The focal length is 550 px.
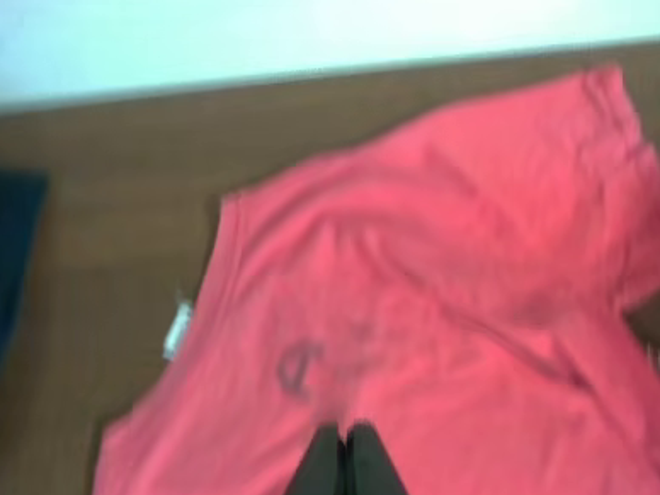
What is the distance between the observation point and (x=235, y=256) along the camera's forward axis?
0.416 m

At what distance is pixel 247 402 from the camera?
1.225ft

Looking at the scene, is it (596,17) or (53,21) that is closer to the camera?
(53,21)

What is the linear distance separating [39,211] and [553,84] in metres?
0.445

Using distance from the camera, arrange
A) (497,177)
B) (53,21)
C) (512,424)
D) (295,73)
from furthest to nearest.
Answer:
1. (295,73)
2. (497,177)
3. (53,21)
4. (512,424)

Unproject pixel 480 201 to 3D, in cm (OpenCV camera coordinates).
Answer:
(12.2, -3.7, 44.1)

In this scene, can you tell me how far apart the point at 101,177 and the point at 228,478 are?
248 millimetres

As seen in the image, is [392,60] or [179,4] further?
[392,60]

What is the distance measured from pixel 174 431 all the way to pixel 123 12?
0.294 meters

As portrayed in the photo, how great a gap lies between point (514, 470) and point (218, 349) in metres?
0.215

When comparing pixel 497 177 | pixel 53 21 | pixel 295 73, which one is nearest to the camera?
pixel 53 21

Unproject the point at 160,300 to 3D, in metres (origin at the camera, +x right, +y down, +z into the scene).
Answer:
(-0.121, 0.038, 0.400)

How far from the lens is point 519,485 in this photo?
0.351 meters

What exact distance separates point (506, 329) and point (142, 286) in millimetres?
265

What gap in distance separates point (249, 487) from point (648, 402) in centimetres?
28.0

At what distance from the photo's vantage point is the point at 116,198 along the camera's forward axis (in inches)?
17.04

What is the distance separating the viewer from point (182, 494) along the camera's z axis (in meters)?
0.348

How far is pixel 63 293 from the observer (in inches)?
15.76

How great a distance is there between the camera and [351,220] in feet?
1.417

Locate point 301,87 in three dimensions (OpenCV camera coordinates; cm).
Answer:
(-2.4, -13.9, 48.3)

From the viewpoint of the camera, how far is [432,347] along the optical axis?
38.7 centimetres

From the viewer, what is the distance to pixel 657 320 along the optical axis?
405 millimetres
